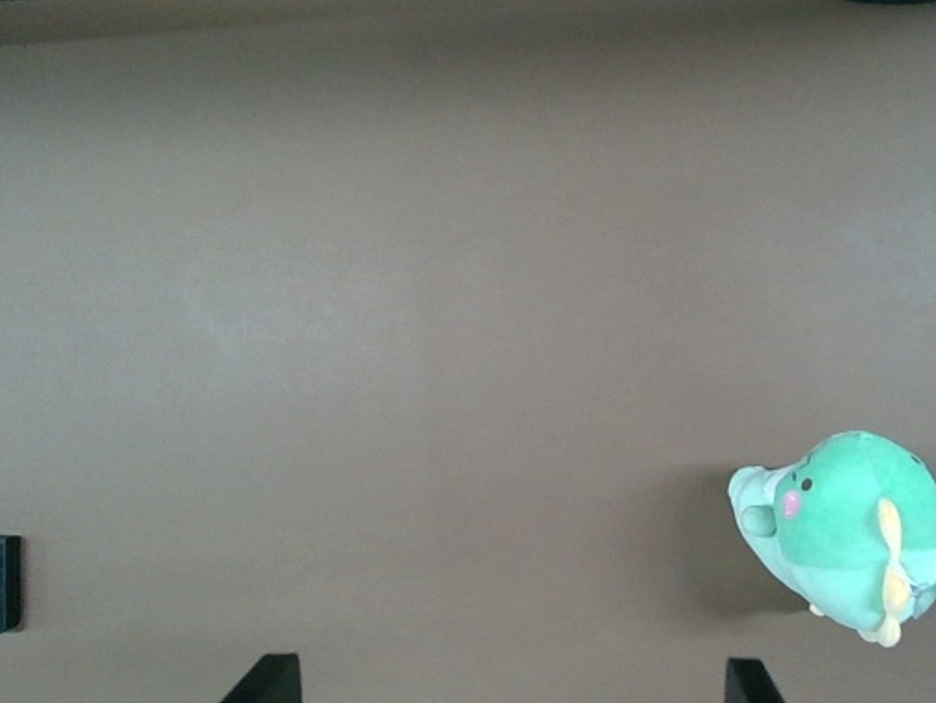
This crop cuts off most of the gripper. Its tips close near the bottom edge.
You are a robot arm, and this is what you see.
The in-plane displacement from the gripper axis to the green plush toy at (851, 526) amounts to 18.1 centimeters right and 3.8 centimeters down.
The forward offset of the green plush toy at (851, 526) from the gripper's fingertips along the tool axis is 25.8 centimeters.
